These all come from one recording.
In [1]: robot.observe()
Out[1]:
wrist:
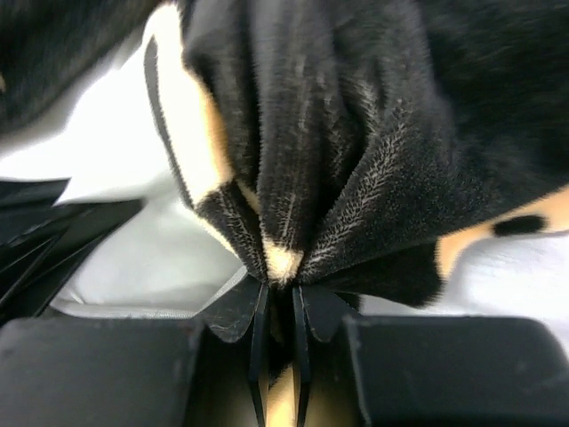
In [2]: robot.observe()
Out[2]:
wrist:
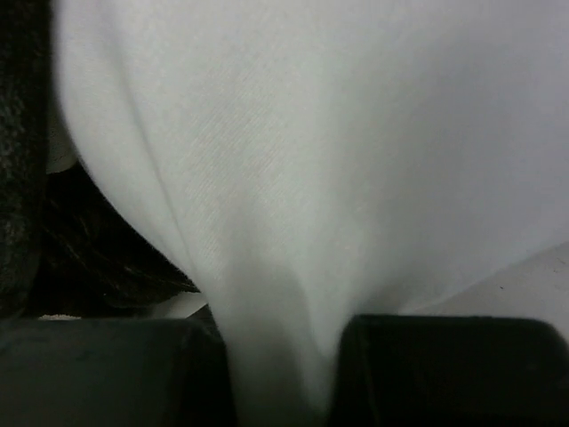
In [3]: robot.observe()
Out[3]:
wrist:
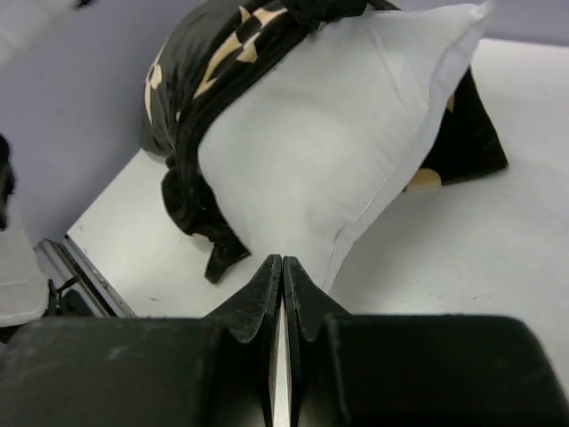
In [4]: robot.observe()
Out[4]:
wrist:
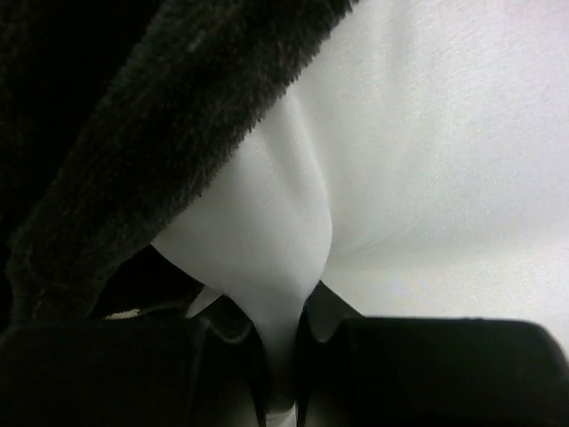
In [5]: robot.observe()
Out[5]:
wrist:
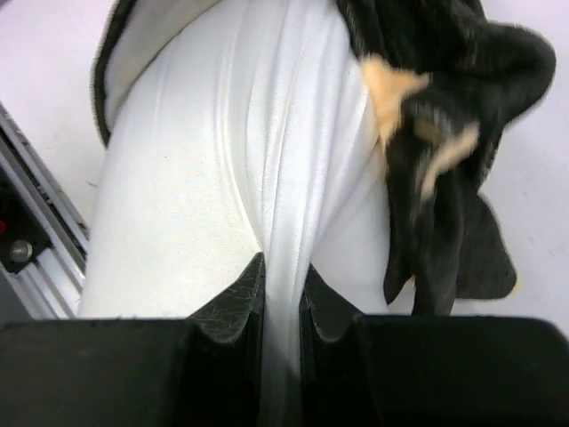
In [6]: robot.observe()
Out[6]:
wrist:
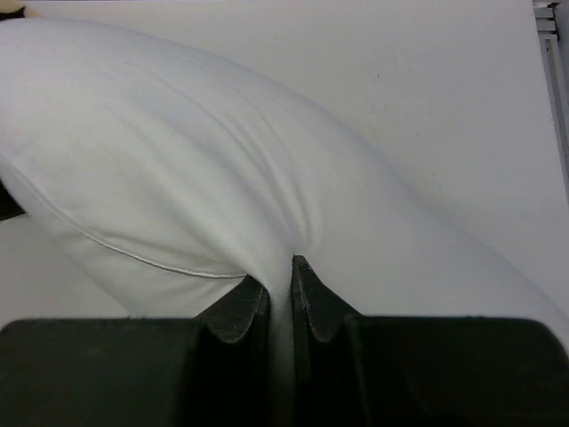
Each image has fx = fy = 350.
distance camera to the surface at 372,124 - 54.8cm
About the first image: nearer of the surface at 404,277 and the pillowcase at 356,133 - The pillowcase at 356,133
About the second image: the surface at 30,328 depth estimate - 3.3cm
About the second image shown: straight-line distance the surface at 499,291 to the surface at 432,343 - 19.5cm
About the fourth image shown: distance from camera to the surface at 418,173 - 15.4cm
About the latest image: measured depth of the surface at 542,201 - 48.0cm
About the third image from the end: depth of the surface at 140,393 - 2.9cm
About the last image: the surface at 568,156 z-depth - 50.0cm
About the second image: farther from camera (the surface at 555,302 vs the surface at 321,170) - The surface at 555,302
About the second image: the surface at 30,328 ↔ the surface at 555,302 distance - 22.7cm
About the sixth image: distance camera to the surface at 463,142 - 52.2cm
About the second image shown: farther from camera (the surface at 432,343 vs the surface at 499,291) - The surface at 499,291
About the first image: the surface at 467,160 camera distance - 11.3cm
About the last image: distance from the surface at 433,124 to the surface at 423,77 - 9.0cm
